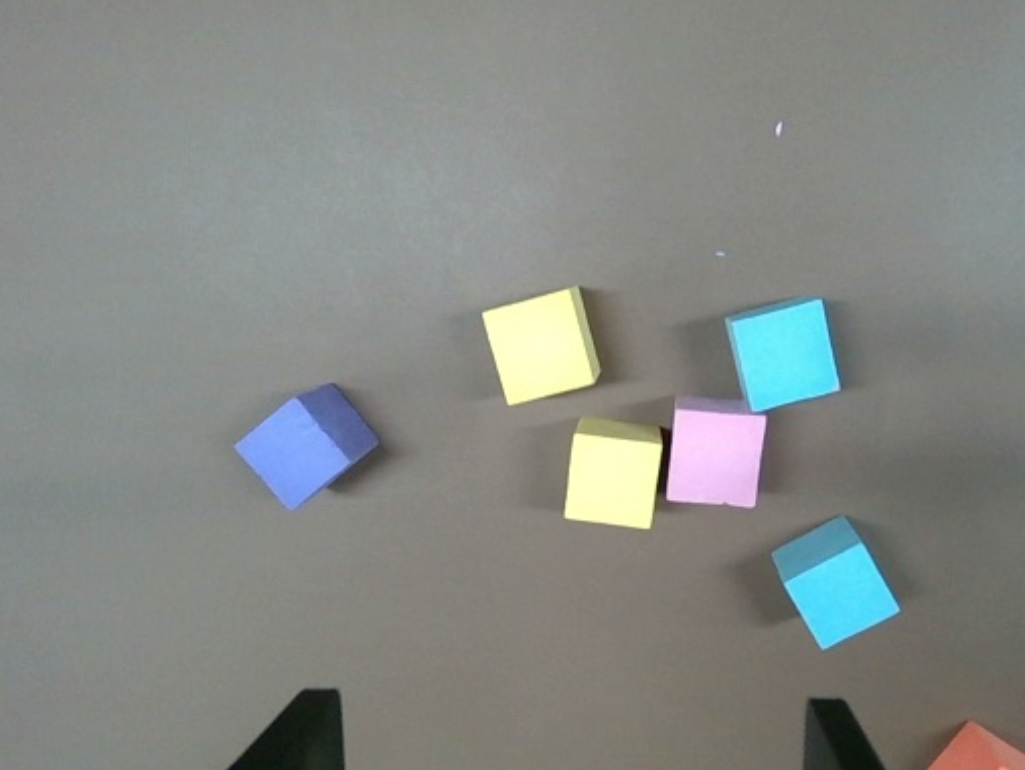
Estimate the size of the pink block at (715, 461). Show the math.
Real span ~ 6.8 cm
Edges: (712, 502), (720, 401)
Span in pixels = sqrt((720 - 712)**2 + (502 - 401)**2) = 101 px
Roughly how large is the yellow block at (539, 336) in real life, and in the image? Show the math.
Real span ~ 6.3 cm
Edges: (530, 300), (556, 394)
Span in pixels = sqrt((556 - 530)**2 + (394 - 300)**2) = 98 px
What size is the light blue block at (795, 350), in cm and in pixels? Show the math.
Real span ~ 6.3 cm
Edges: (735, 365), (832, 341)
Span in pixels = sqrt((832 - 735)**2 + (365 - 341)**2) = 100 px
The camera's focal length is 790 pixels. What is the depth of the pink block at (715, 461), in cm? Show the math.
Distance from the camera = focal length * real span / span in pixels = 790 * 6.8 / 101 = 53.2 cm
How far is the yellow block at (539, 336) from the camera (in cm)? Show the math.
Distance from the camera = focal length * real span / span in pixels = 790 * 6.3 / 98 = 50.8 cm
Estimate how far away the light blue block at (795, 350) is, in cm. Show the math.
Distance from the camera = focal length * real span / span in pixels = 790 * 6.3 / 100 = 49.8 cm
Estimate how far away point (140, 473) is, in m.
0.61
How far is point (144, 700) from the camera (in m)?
0.65
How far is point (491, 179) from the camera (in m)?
0.55
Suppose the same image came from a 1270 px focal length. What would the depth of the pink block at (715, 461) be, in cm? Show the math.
Distance from the camera = focal length * real span / span in pixels = 1270 * 6.8 / 101 = 85.5 cm
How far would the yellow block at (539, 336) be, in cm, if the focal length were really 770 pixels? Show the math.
Distance from the camera = focal length * real span / span in pixels = 770 * 6.3 / 98 = 49.5 cm
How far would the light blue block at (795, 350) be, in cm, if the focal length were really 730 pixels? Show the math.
Distance from the camera = focal length * real span / span in pixels = 730 * 6.3 / 100 = 46.0 cm
